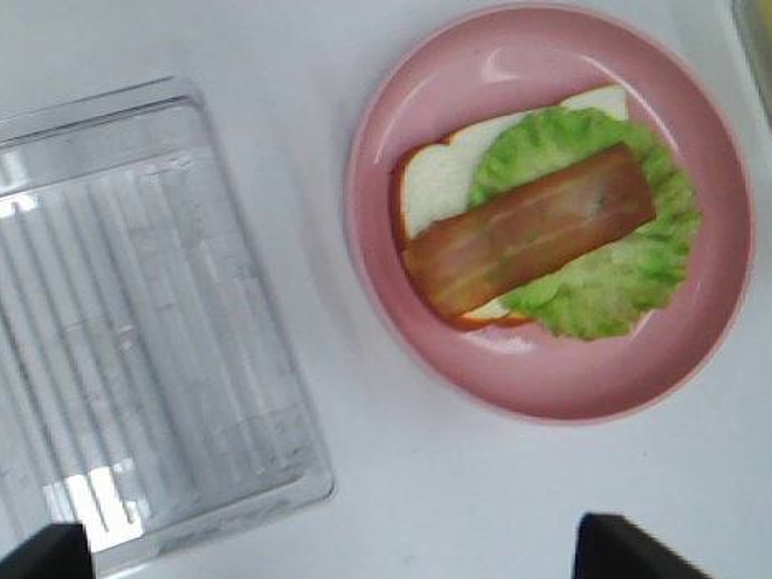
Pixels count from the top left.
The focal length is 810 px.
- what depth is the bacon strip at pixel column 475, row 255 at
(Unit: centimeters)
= 38.4
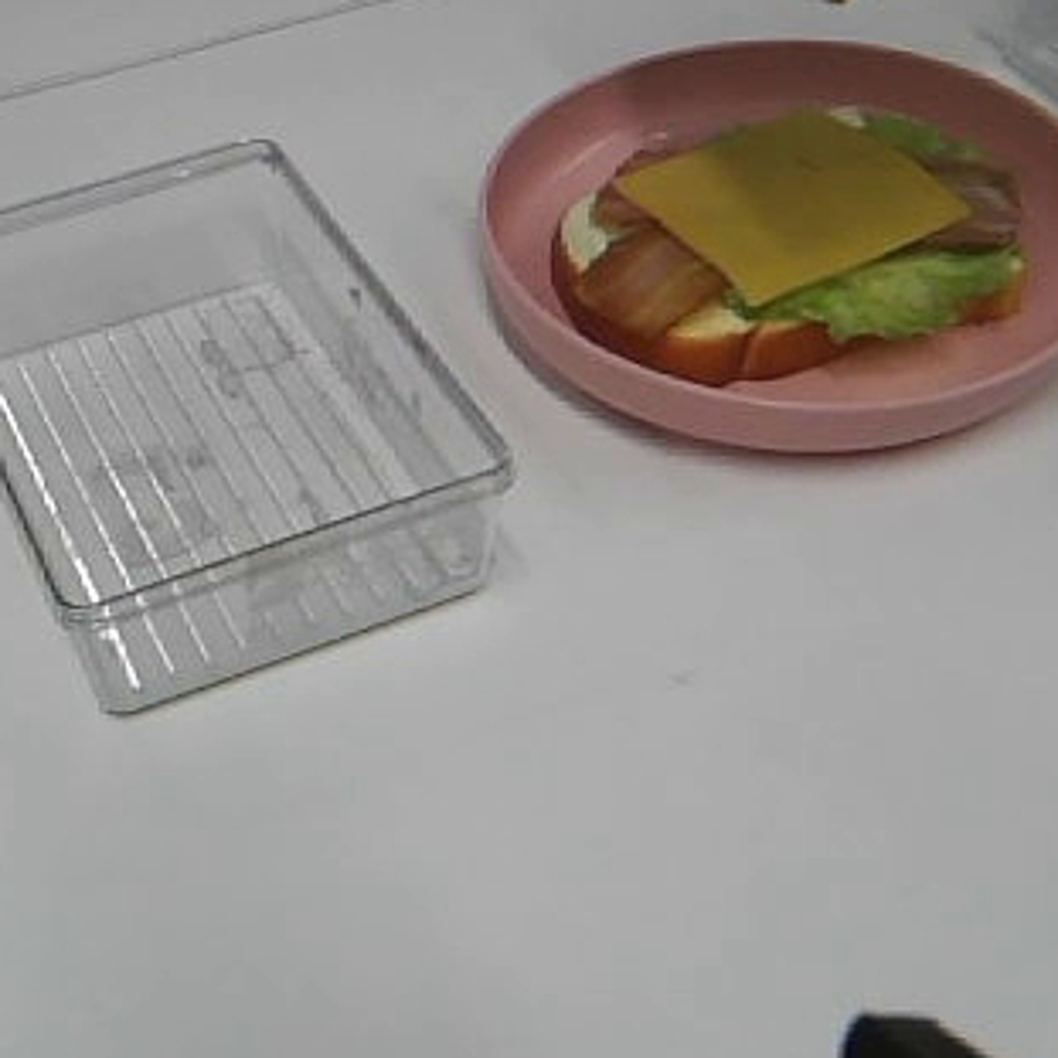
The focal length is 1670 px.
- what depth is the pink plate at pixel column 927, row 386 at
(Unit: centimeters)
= 53.5
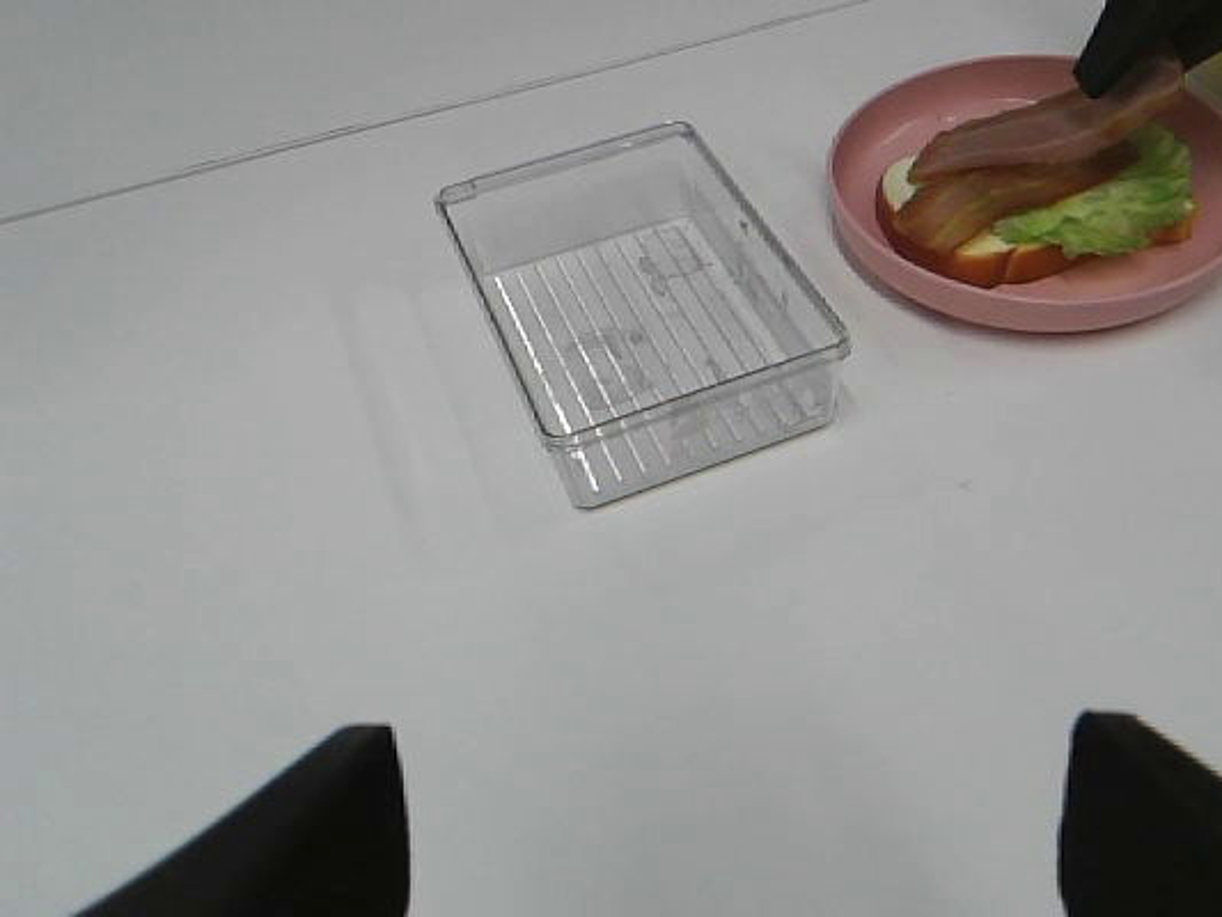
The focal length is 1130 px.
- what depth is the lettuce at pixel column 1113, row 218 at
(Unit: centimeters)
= 53.9
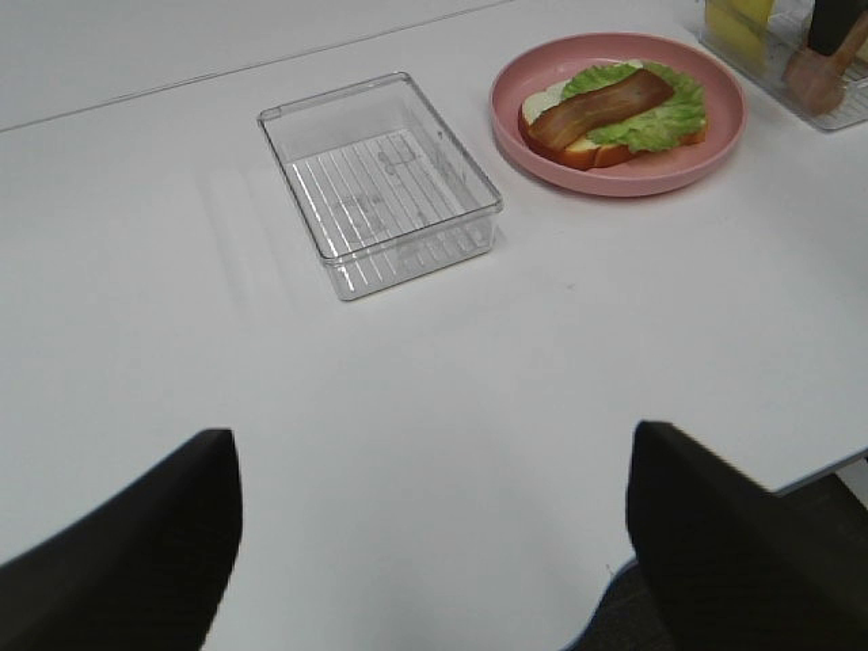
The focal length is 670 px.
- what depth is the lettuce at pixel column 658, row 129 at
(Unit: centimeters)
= 53.9
